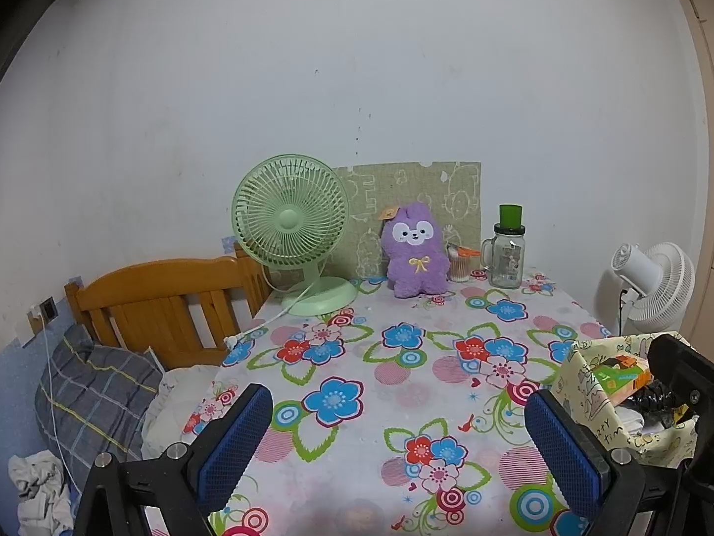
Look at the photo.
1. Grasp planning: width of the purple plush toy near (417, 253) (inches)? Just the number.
5.1
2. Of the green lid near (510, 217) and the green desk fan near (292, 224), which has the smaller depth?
green desk fan
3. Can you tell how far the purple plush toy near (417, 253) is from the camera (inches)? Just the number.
25.4
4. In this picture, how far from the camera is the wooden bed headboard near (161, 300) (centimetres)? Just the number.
71.9
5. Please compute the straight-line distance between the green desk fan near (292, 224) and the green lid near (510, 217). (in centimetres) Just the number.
44.6
